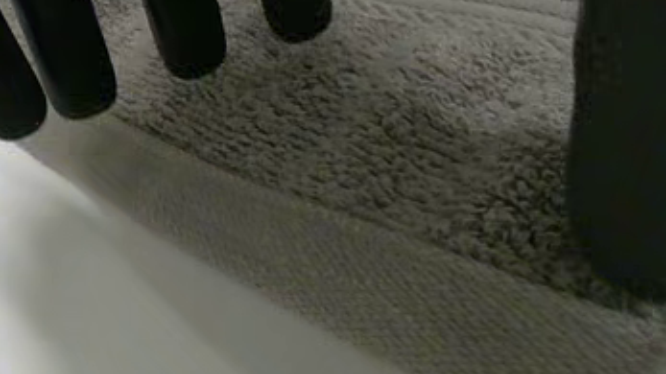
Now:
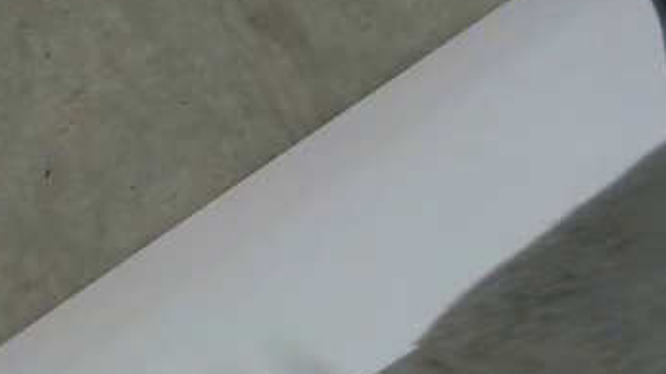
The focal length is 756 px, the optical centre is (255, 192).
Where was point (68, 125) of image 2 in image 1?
out of view
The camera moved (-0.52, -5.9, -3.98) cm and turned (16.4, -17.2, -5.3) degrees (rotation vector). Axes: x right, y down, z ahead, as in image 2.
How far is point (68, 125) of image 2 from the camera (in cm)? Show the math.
Same point in image 1: out of view, so can't triangulate
Depth by eye ≈ 63.2 cm
